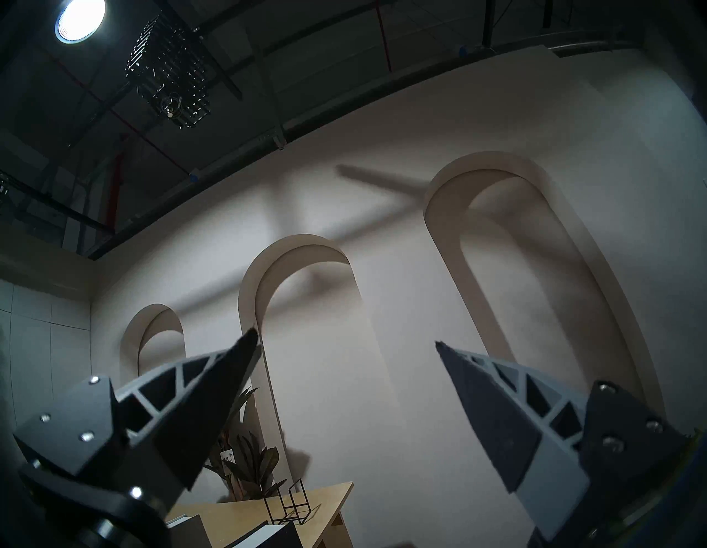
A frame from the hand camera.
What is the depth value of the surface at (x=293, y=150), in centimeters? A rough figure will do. Close to 200 cm.
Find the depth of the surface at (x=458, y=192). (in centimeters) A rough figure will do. It's roughly 173 cm from the lens.
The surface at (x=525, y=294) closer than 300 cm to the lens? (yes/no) Yes.
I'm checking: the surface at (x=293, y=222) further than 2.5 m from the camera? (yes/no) No.
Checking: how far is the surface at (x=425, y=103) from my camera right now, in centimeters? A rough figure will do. About 180 cm.
